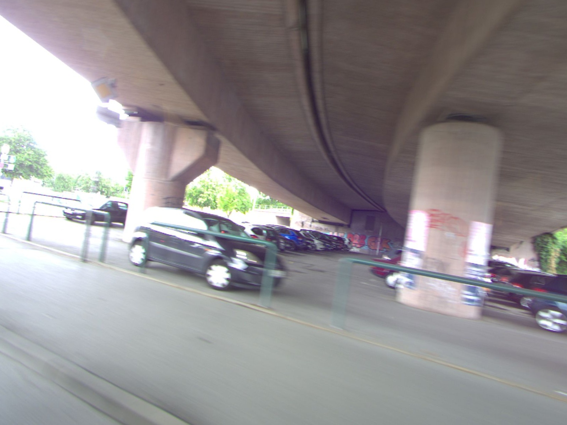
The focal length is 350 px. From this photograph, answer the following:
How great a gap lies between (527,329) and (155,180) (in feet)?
41.1

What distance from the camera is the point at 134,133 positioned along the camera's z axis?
13786mm

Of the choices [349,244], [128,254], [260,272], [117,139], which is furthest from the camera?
[349,244]

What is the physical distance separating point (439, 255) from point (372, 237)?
37.5m

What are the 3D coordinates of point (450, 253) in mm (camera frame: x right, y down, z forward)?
(4081, 953, 8312)

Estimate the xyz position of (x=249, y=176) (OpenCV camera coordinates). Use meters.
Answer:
(-2.26, -2.32, 23.87)

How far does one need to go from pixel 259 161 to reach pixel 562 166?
14.0 m

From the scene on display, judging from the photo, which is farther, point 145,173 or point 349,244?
point 349,244

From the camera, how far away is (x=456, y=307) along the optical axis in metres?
8.19

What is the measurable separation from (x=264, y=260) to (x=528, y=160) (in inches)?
390

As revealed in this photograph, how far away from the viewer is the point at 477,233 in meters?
8.32

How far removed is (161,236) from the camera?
7.80 metres

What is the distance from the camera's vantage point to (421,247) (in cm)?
879

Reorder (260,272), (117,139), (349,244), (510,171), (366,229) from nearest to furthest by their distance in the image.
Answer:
1. (260,272)
2. (510,171)
3. (117,139)
4. (349,244)
5. (366,229)

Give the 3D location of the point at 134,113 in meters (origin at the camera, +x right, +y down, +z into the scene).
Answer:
(-5.75, -3.70, 14.00)

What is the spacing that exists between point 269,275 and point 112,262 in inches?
146

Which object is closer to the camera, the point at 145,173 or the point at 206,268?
the point at 206,268

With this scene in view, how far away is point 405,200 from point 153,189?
15634mm

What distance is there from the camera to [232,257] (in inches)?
261

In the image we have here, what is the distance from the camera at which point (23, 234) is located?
1057 cm

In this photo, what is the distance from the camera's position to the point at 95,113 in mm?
7259

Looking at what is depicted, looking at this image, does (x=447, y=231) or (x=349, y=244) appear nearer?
(x=447, y=231)

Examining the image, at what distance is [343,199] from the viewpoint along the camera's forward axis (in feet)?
129
